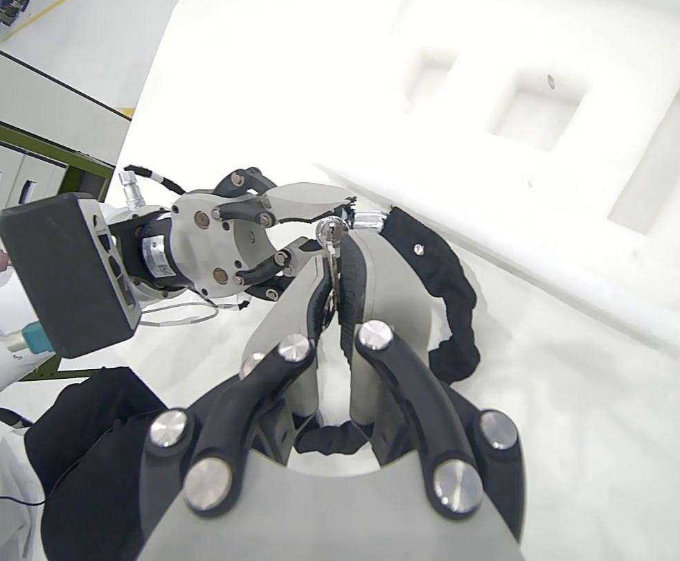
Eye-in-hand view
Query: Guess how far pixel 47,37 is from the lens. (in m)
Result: 3.482 m
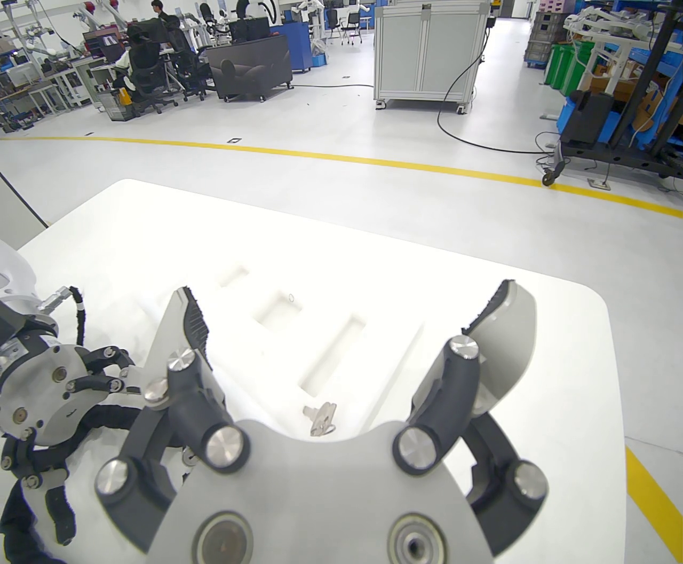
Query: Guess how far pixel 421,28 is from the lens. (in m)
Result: 2.081 m
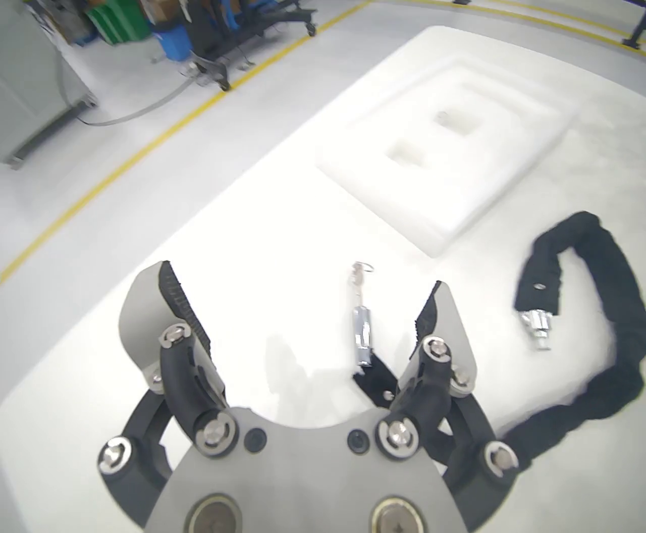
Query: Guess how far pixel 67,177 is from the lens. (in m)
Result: 1.541 m
